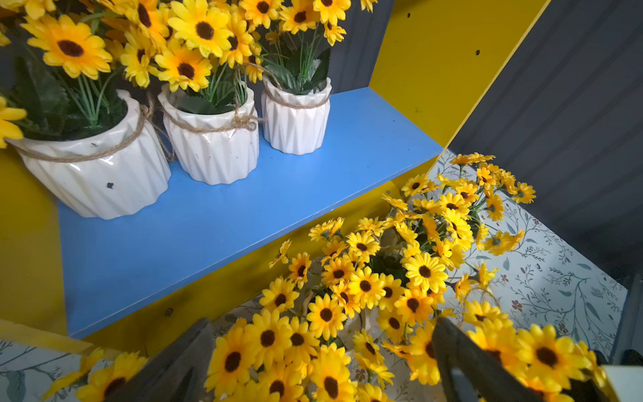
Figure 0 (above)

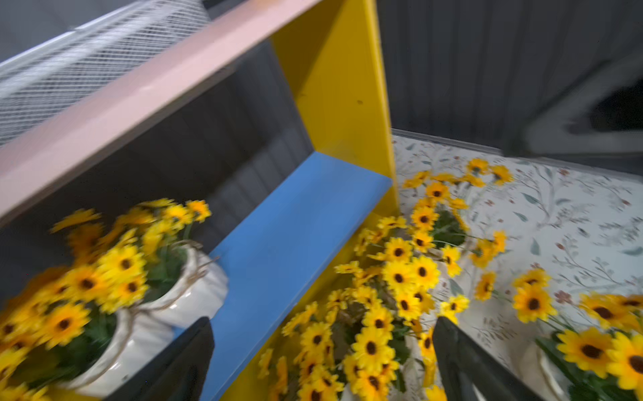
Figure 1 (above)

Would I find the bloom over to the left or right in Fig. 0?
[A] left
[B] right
[A] left
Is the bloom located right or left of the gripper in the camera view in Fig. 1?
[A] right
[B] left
[A] right
